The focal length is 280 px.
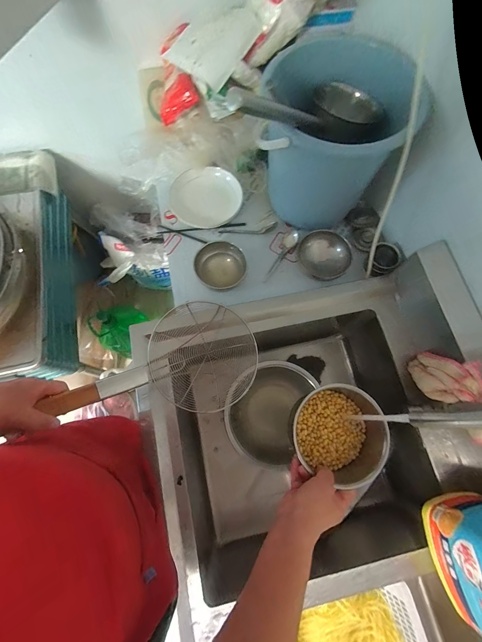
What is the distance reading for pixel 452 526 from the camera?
1.577ft

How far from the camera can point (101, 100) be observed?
105.0 cm

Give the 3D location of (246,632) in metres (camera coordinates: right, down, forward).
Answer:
(0.007, 0.356, 0.321)

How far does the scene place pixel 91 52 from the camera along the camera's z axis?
88.0 cm

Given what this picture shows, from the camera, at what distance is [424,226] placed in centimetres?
69.2

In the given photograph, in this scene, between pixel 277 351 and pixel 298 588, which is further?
pixel 277 351

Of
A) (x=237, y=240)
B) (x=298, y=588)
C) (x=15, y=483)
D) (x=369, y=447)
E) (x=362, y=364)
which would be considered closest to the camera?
(x=15, y=483)

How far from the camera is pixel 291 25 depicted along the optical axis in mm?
670

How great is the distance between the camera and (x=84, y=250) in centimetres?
138.3

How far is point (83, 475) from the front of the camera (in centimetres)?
37.4

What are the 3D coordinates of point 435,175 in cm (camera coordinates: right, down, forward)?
(43.4, -32.5, 62.8)

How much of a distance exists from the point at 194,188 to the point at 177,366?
0.532 metres

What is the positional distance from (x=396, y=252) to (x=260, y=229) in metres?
0.364

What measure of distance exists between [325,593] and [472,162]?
0.913 m

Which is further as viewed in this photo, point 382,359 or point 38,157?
point 38,157

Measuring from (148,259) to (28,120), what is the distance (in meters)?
0.636

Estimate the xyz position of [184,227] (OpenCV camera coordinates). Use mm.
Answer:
(-158, -265, 792)

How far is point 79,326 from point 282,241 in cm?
110.5

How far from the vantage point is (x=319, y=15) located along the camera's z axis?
0.698 metres

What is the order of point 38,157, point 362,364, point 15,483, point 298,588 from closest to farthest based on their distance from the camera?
point 15,483 < point 298,588 < point 362,364 < point 38,157

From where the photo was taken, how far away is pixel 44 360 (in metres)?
0.812

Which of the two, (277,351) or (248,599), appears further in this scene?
(277,351)

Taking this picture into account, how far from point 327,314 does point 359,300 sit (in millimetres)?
87
